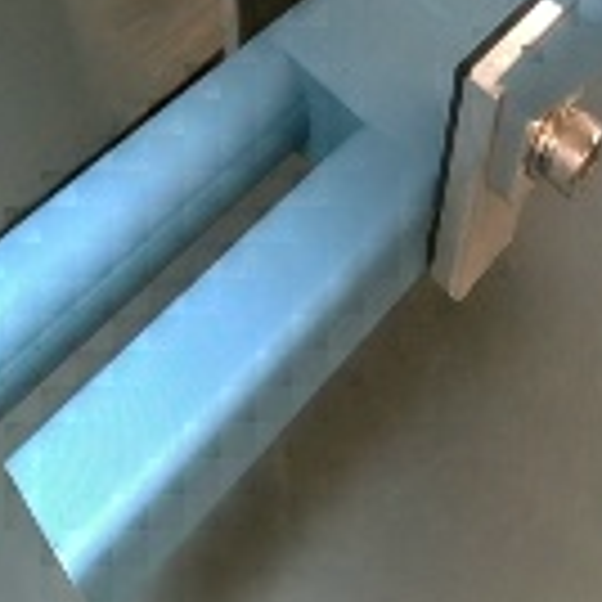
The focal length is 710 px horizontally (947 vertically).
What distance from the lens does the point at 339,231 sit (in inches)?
5.16

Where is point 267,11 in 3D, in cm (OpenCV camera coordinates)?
(-0.8, -5.1, 16.5)

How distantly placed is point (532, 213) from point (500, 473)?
6.2cm

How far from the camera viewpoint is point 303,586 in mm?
158

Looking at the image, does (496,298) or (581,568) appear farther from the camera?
(496,298)

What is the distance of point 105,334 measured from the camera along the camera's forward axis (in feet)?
0.620

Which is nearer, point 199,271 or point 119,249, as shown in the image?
point 119,249

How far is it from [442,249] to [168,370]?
0.057m

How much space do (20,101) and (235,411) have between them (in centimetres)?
11.7

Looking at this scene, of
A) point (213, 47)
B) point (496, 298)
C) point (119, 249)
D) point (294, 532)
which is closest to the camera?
point (119, 249)

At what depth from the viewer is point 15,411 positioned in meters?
0.181

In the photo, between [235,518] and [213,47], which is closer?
[235,518]

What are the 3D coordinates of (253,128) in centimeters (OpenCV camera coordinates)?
(-1.0, -2.8, 15.0)

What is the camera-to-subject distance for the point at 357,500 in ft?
0.545

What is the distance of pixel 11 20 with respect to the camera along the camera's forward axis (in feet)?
0.633

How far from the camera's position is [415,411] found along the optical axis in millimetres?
175

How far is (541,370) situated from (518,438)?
16mm

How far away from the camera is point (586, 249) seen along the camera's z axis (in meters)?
0.193

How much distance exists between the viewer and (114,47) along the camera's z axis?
20.7cm

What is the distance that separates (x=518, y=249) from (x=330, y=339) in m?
0.086

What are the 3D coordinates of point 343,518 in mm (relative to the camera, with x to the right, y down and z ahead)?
(10, 38, 165)

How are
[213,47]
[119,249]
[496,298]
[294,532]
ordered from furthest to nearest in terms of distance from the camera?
[213,47] > [496,298] > [294,532] > [119,249]

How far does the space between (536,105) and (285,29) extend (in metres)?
0.064
